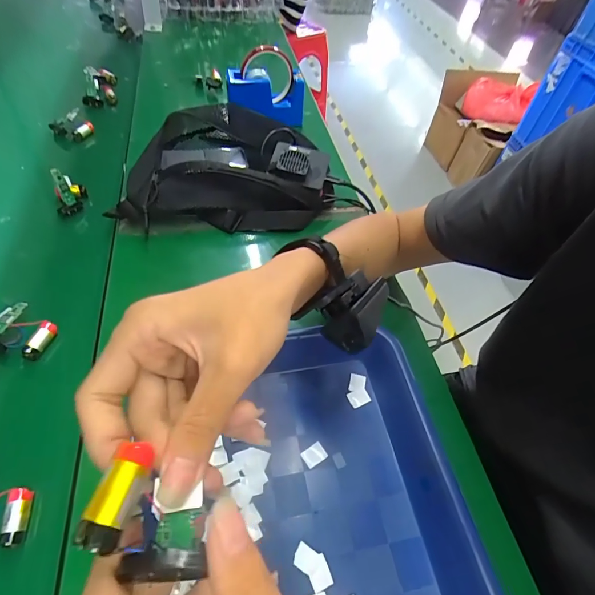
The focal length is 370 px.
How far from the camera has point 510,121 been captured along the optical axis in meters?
1.723

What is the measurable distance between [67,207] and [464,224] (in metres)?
0.475

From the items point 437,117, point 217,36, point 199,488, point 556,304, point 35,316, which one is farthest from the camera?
point 437,117

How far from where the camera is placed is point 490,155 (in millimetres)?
1718

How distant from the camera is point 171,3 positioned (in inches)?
36.53

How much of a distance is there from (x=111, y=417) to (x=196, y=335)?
0.051 meters

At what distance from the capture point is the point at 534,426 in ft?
0.983

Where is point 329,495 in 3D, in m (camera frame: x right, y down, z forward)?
(0.026, 0.162, 0.300)

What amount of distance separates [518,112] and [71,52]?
189.2 centimetres

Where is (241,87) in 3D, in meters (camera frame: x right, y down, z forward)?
(-0.096, -0.360, 0.626)

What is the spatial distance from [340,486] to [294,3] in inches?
83.64

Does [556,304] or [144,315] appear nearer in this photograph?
[144,315]

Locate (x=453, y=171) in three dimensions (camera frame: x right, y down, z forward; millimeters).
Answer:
(846, -682, 1983)

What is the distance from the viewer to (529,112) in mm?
1475

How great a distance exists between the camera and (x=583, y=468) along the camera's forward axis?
0.263 m

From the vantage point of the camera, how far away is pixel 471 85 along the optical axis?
1.923 metres

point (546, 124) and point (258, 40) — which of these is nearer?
point (258, 40)

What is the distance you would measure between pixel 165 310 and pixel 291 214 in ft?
1.123

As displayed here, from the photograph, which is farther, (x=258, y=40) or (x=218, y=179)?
(x=258, y=40)

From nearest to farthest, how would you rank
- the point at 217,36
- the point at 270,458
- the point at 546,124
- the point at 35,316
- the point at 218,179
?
the point at 270,458 < the point at 35,316 < the point at 218,179 < the point at 217,36 < the point at 546,124

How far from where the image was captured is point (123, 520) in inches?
5.08

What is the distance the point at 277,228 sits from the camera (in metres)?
0.490

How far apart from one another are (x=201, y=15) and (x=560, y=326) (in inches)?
43.77
